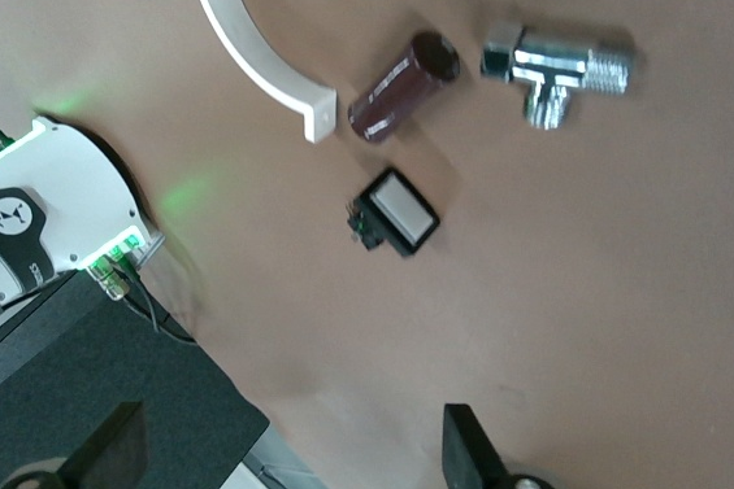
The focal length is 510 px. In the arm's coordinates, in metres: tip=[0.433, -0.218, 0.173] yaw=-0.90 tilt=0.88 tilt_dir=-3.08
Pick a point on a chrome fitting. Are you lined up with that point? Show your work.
Chrome fitting: at (554, 66)
Where the gripper would land if lowered vertically: (495, 158)
Gap right in the image ≈ 0.019 m
Gap up in the image ≈ 0.066 m
Image right, in the arm's axes = (cos(yaw), sin(yaw)) = (cos(-0.90), sin(-0.90)) = (0.622, -0.783)
Image up, in the arm's axes = (-sin(yaw), cos(yaw)) = (0.783, 0.622)
Move = gap right × image right + gap up × image up = 0.019 × (0.622, -0.783) + 0.066 × (0.783, 0.622) = (0.063, 0.026) m
New position = tip + move = (0.433, -0.218) + (0.063, 0.026) = (0.496, -0.192) m
Distance to move = √(0.063² + 0.026²) = 0.068 m
Lined up (within 0.02 m)? 0.068 ≥ 0.02, so no
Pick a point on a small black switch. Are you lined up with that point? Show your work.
Small black switch: at (394, 215)
Where the gripper would land if lowered vertically: (495, 158)
Gap right in the image ≈ -0.045 m
Gap up in the image ≈ -0.045 m
Image right, in the arm's axes = (cos(yaw), sin(yaw)) = (cos(-0.90), sin(-0.90)) = (0.622, -0.783)
Image up, in the arm's axes = (-sin(yaw), cos(yaw)) = (0.783, 0.622)
Move = gap right × image right + gap up × image up = -0.045 × (0.622, -0.783) + (-0.045) × (0.783, 0.622) = (-0.063, 0.007) m
New position = tip + move = (0.433, -0.218) + (-0.063, 0.007) = (0.370, -0.211) m
Distance to move = √((-0.063)² + 0.007²) = 0.063 m
Lined up (within 0.02 m)? 0.063 ≥ 0.02, so no
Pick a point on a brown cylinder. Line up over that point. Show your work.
Brown cylinder: at (403, 86)
Where the gripper would land if lowered vertically: (495, 158)
Gap right in the image ≈ -0.045 m
Gap up in the image ≈ 0.042 m
Image right, in the arm's axes = (cos(yaw), sin(yaw)) = (cos(-0.90), sin(-0.90)) = (0.622, -0.783)
Image up, in the arm's axes = (-sin(yaw), cos(yaw)) = (0.783, 0.622)
Move = gap right × image right + gap up × image up = -0.045 × (0.622, -0.783) + 0.042 × (0.783, 0.622) = (0.005, 0.061) m
New position = tip + move = (0.433, -0.218) + (0.005, 0.061) = (0.438, -0.157) m
Distance to move = √(0.005² + 0.061²) = 0.061 m
Lined up to begin with (within 0.02 m)? 0.061 ≥ 0.02, so no
